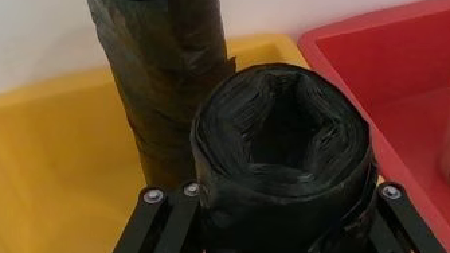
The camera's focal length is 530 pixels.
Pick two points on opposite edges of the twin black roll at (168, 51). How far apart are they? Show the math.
Real span ≈ 4.4 cm
Endpoints: (109, 63), (225, 41)
Span in the image = √((225 − 109)² + (63 − 41)²) = 118 px
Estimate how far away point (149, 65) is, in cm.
18.8
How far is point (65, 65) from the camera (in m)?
0.29
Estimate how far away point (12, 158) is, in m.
0.29
